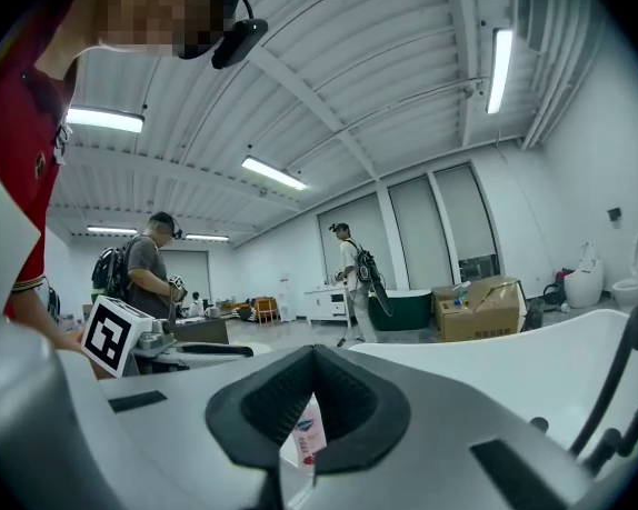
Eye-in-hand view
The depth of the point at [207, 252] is 16.3ft.
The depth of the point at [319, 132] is 6.9ft.
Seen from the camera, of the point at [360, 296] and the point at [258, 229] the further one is the point at [258, 229].
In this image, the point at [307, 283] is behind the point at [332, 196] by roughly 1.9ft.
